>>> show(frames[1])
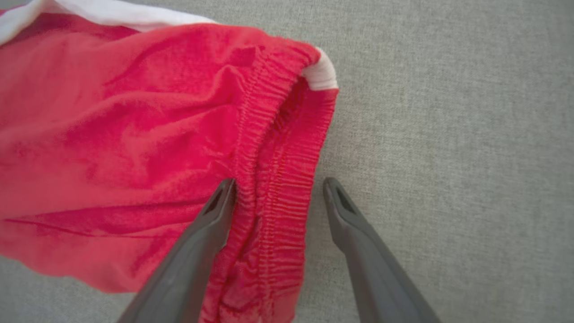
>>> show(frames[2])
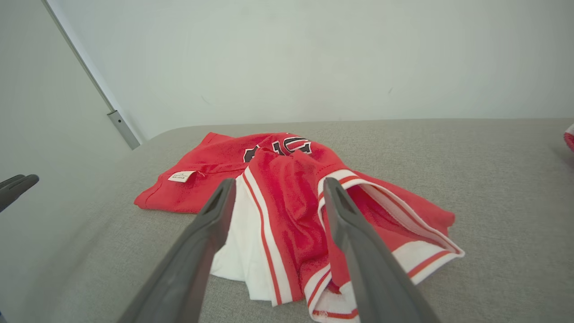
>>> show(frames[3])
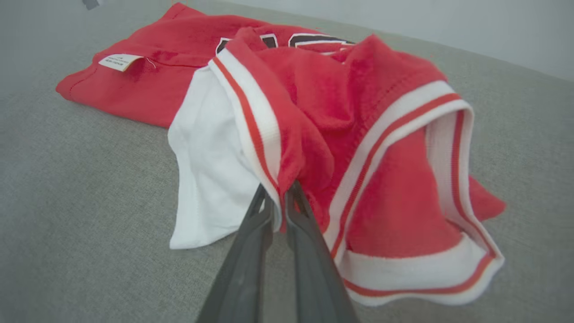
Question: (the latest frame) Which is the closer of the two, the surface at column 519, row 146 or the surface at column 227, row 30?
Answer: The surface at column 519, row 146

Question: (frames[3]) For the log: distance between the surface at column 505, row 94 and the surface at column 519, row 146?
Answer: 2.7 inches

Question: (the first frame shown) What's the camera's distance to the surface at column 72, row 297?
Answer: 4.5 inches

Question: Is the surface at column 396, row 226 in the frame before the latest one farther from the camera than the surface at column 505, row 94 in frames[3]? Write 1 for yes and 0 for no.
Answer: 0

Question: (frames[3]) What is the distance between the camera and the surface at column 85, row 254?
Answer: 5.8 inches

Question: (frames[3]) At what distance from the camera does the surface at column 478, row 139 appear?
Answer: 6.7 inches

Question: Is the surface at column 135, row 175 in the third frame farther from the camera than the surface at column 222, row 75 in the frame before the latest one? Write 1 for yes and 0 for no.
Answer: 0

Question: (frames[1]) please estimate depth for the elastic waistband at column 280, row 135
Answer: 4.0 inches

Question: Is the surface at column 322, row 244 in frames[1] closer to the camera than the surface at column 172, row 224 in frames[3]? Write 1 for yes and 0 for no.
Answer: 1

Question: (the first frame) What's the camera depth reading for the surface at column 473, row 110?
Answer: 4.0 inches

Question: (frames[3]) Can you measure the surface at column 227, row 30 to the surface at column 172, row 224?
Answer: 7.3 inches

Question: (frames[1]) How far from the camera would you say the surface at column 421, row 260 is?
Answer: 3.6 inches

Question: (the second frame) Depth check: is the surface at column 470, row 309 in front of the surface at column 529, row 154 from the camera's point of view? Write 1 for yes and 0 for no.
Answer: 1

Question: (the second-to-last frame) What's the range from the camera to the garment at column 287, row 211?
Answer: 7.5 inches

